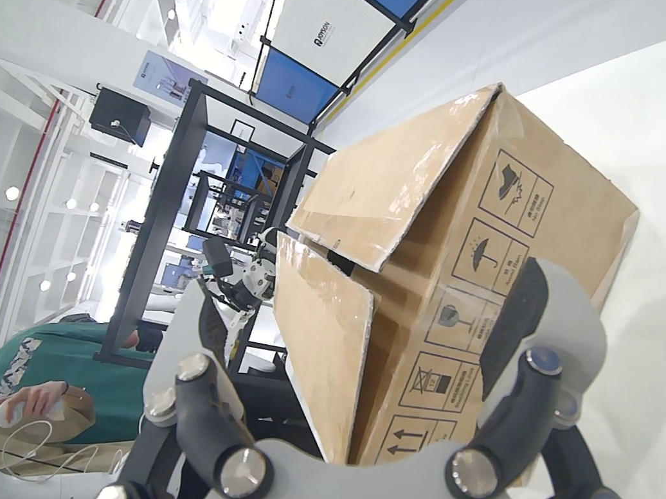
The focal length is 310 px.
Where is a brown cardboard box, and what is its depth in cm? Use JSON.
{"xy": [438, 206], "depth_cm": 17.4}
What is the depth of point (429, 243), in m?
0.17
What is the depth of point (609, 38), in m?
1.03
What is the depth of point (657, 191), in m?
0.23
